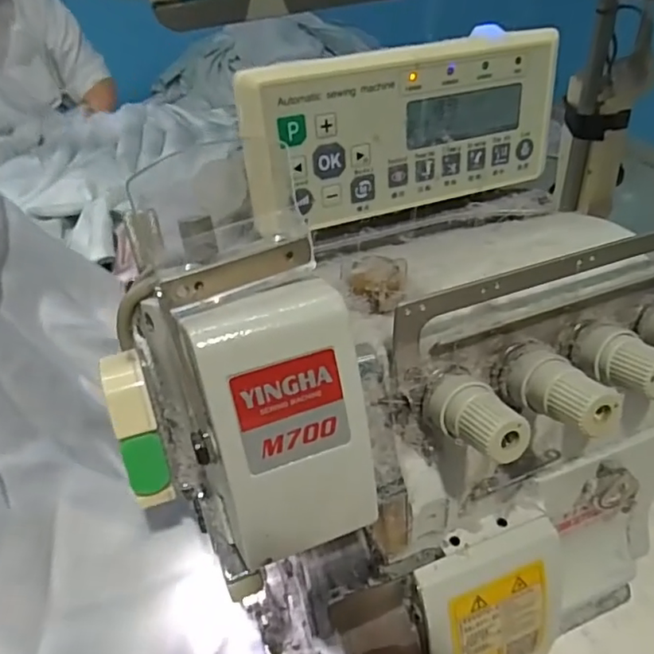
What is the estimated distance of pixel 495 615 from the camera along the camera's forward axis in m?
0.258

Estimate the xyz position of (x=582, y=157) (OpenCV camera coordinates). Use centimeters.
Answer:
(25.6, -17.0, 57.0)

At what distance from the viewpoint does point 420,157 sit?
26.0cm

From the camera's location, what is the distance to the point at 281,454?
6.72 inches

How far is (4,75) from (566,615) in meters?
1.261

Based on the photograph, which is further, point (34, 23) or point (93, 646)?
point (34, 23)

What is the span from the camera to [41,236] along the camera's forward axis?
305 millimetres

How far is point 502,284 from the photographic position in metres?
0.202

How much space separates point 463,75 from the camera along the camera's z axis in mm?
250

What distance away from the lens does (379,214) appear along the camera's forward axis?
0.265 m

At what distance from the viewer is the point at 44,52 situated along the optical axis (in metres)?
1.225

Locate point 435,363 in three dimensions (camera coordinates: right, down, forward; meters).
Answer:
(0.040, 0.013, 0.209)

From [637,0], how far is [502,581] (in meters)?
0.472

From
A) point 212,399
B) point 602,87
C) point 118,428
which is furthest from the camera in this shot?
point 602,87

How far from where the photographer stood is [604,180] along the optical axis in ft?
1.889

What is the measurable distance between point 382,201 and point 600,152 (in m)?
0.402

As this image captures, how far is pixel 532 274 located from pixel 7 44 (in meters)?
1.321

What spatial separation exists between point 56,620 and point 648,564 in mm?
339

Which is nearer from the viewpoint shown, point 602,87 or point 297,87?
point 297,87

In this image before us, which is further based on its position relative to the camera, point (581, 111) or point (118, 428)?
point (581, 111)

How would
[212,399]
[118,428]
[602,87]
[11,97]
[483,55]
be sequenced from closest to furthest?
[212,399]
[118,428]
[483,55]
[602,87]
[11,97]

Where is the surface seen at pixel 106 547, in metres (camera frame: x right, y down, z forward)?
(-0.086, 0.086, 0.221)

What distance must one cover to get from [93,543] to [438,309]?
0.158m
